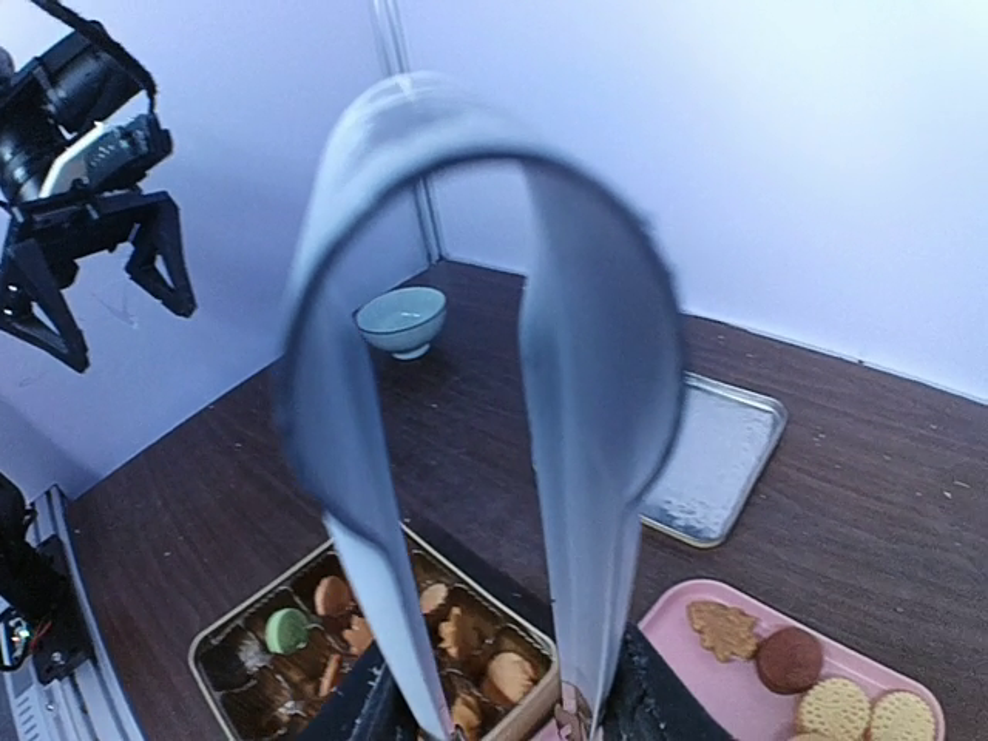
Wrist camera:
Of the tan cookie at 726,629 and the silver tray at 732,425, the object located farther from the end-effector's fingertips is the silver tray.
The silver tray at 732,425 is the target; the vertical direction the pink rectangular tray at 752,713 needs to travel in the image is up.
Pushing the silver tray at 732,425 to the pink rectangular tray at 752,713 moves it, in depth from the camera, closer
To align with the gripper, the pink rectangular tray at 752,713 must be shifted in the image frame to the left.
